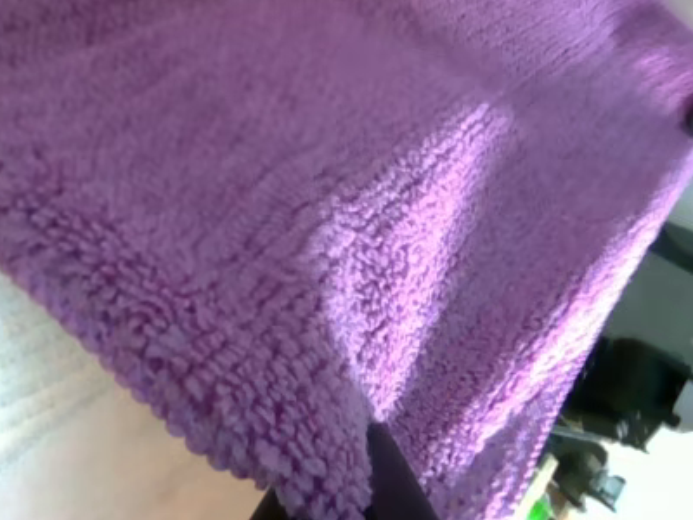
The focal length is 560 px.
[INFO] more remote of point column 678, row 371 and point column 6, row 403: point column 678, row 371
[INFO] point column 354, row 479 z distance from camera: 7.3 cm
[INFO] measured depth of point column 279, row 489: 6.9 cm
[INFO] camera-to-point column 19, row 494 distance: 19.3 cm
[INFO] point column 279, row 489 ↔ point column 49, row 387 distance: 14.4 cm
